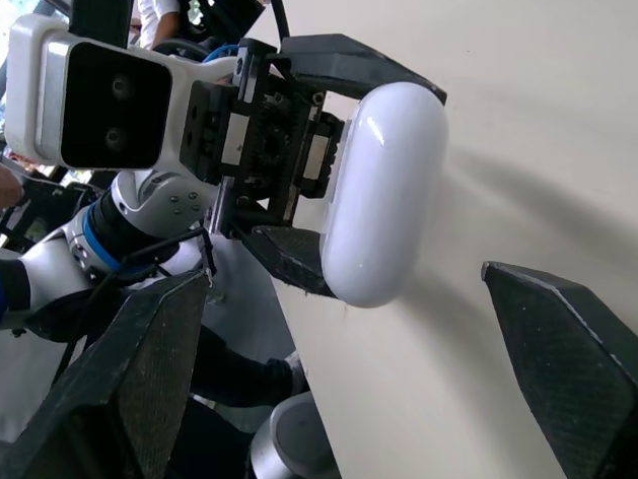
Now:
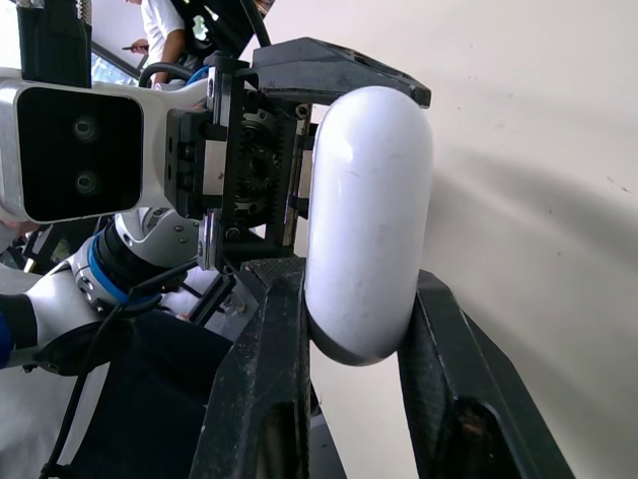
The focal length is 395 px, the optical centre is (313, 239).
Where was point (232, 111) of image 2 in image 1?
[257, 89]
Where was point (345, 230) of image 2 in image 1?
[370, 186]
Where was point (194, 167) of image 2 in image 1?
[216, 137]
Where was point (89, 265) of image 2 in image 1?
[84, 233]
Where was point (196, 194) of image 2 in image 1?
[215, 161]
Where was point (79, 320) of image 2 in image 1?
[72, 286]
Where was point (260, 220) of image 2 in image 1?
[264, 194]
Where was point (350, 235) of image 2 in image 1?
[374, 190]
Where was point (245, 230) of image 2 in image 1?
[253, 201]
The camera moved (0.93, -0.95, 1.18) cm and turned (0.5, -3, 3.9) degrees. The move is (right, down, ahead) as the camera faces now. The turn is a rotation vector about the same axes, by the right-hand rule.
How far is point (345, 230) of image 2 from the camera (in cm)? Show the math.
Match in image 1: (370, 186)
Lens distortion: small
With the camera's turn undone = (370, 186) rotated by (-0.5, 3, -3.9) degrees = (388, 185)
Disparity in y = 185 − 230 = -45 px
Pixels from centre = 185 − 239 = -54 px
Depth = (focal length × move down − pixels from centre × move ahead) ÷ disparity = (395 × (-0.95) − (-54) × 1.18) ÷ (-45) = (-375.25 − (-63.72)) ÷ (-45) = -311.53 ÷ (-45) = 6.9 cm
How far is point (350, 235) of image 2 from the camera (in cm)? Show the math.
Match in image 1: (374, 190)
Lens distortion: small
With the camera's turn undone = (374, 190) rotated by (-0.5, 3, -3.9) degrees = (392, 188)
Disparity in y = 188 − 235 = -47 px
Pixels from centre = 188 − 239 = -51 px
Depth = (focal length × move down − pixels from centre × move ahead) ÷ disparity = (395 × (-0.95) − (-51) × 1.18) ÷ (-47) = (-375.25 − (-60.18)) ÷ (-47) = -315.07 ÷ (-47) = 6.7 cm
